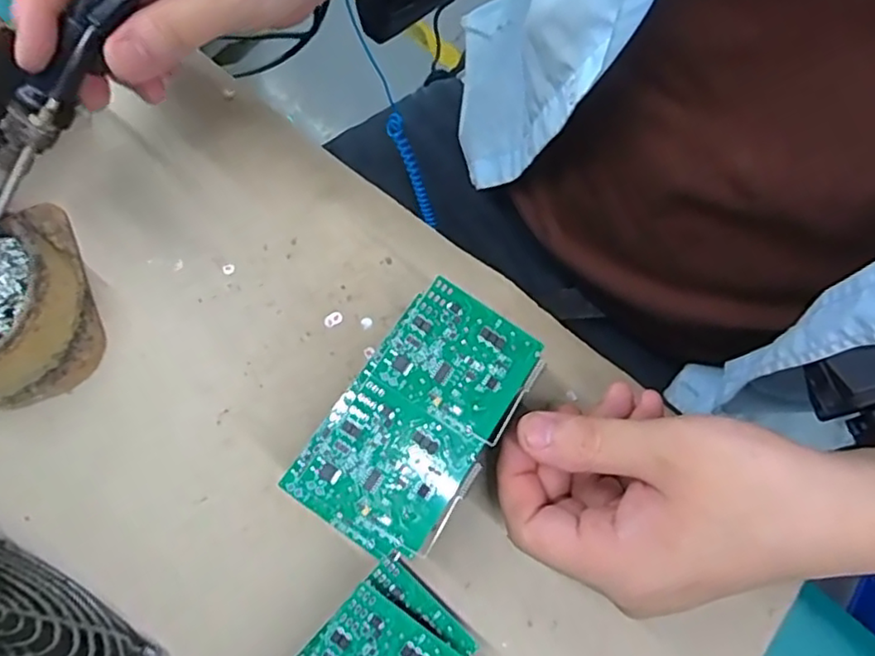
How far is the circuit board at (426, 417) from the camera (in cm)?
27.0
